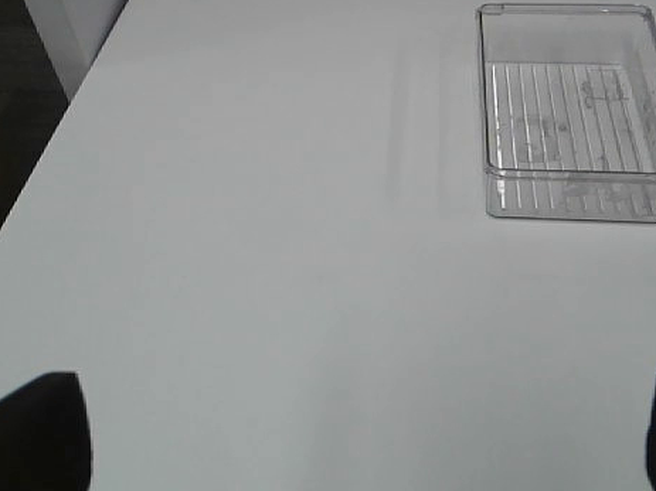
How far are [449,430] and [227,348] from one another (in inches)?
5.38

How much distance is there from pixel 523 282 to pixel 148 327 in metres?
0.23

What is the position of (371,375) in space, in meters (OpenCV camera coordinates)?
(0.025, 0.074, 0.399)

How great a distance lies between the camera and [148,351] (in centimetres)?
41.9

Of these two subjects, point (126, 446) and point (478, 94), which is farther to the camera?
point (478, 94)

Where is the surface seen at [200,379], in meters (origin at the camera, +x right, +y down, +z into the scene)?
(-0.072, 0.076, 0.404)

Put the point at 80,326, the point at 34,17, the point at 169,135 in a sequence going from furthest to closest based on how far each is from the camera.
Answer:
1. the point at 34,17
2. the point at 169,135
3. the point at 80,326

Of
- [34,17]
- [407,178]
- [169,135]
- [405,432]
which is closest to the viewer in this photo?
[405,432]

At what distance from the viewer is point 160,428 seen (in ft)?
1.27

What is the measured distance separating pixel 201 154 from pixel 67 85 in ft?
0.59

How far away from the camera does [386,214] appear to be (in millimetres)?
477

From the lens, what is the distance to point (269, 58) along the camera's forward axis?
595 millimetres

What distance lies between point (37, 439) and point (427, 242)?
1.216 feet

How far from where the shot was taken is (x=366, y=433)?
1.239 feet

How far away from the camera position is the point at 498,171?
1.447 feet

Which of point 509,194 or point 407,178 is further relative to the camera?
point 407,178

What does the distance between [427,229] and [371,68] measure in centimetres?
18.1

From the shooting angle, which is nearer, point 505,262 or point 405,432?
point 405,432

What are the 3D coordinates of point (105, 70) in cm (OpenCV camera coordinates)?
(-18.4, -14.6, 59.4)

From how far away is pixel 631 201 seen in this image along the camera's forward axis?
1.470 feet

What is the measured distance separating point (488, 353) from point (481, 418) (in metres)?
0.04

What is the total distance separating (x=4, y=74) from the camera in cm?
186.8

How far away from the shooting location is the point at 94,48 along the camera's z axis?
617mm
